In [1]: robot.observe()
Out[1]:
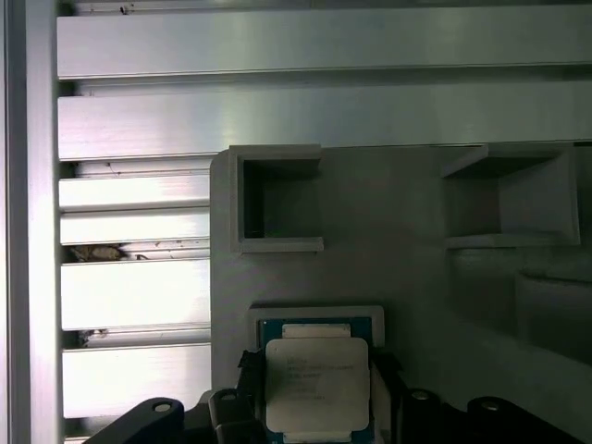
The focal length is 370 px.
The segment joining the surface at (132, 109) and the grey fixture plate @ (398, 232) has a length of 13.8 cm.
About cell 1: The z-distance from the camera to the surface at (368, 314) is 15.4 cm.
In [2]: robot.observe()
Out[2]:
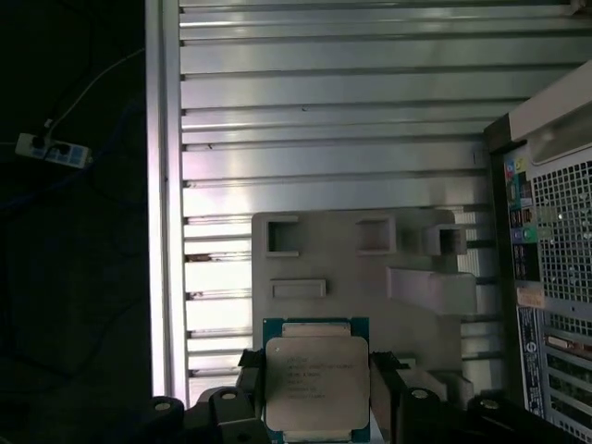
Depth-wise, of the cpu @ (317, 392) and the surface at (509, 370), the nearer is the cpu @ (317, 392).
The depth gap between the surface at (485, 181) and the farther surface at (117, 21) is 85.2 cm.
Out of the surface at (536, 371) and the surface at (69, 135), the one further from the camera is the surface at (69, 135).
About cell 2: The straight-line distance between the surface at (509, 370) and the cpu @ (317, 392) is 32.4 cm.
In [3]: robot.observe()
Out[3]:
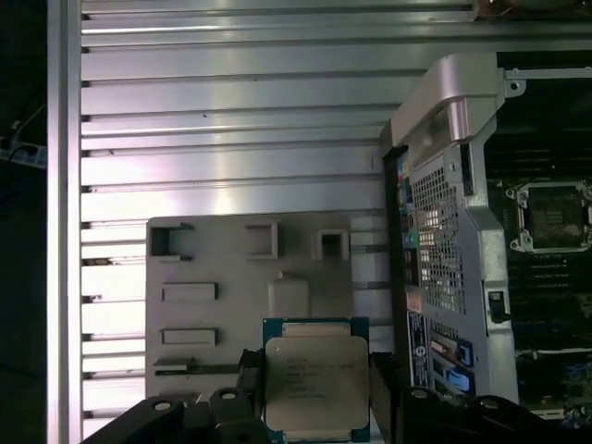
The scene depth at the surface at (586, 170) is 39.1 cm.
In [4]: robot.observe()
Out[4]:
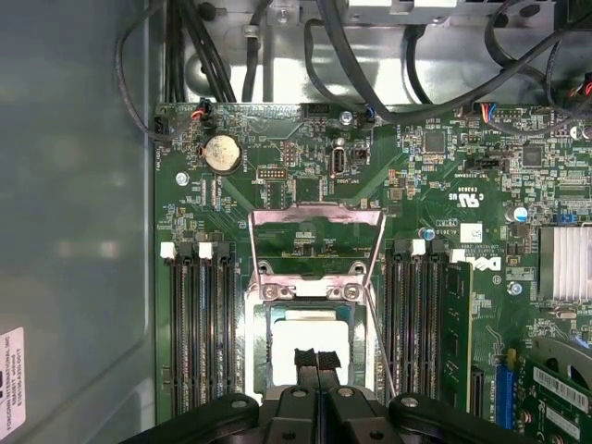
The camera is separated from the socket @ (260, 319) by 21.5 cm.
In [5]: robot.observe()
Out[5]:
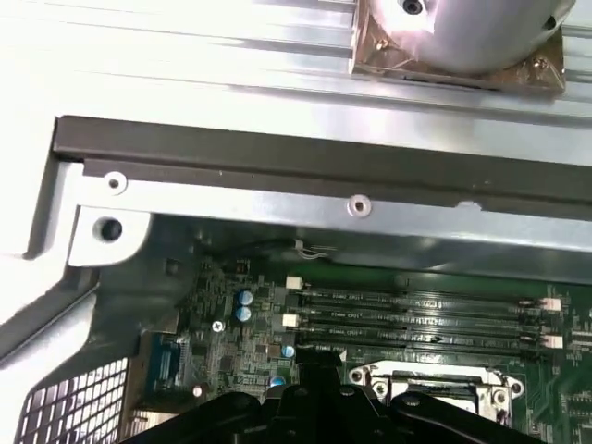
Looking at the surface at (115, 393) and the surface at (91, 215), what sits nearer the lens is the surface at (91, 215).
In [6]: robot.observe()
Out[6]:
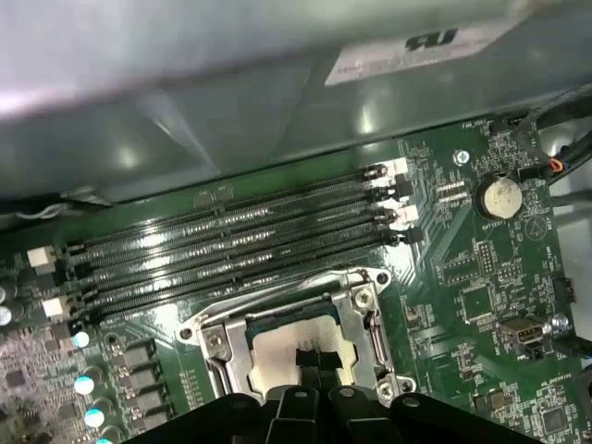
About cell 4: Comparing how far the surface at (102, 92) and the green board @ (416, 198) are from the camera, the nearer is the surface at (102, 92).
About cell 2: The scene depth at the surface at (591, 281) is 28.5 cm.
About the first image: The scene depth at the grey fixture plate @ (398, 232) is 16.8 cm.
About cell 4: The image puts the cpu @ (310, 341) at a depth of 20.8 cm.
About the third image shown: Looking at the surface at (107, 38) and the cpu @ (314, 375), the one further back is the surface at (107, 38).
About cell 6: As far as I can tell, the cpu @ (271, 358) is 16.5 cm from the camera.
